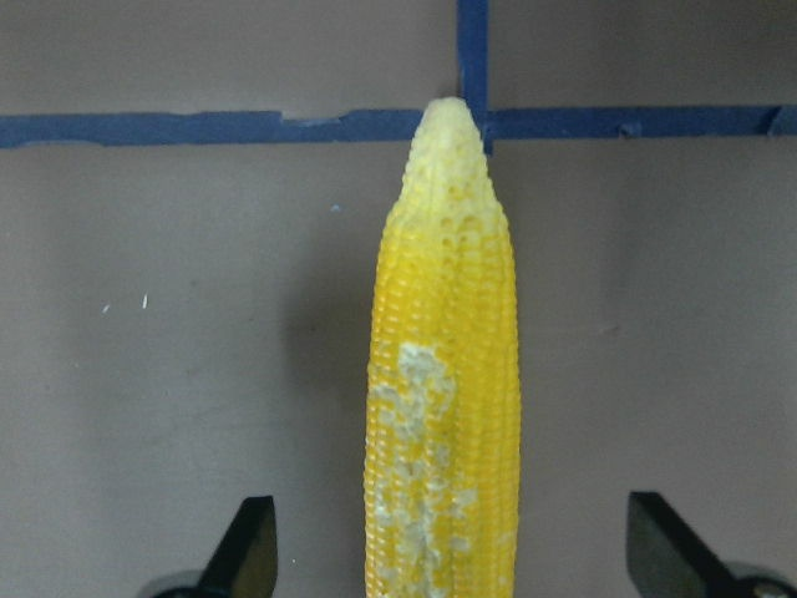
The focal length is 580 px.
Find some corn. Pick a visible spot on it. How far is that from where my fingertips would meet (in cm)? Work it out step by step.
Where the fingertips would meet: at (446, 507), depth ≈ 16.0 cm
Corn: at (443, 385), depth ≈ 15.8 cm
Ahead = object depth − fingertip depth = 15.8 − 16.0 = -0.2 cm
Right of the fingertips ≈ -0.1 cm
Down from the fingertips ≈ -3.4 cm
Total distance = √(ahead² + right² + down²) = √((-0.2)² + (-0.1)² + (-3.4)²) = 3.4 cm
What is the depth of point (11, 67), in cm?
15.2
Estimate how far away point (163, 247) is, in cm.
16.8
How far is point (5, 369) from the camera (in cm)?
17.5
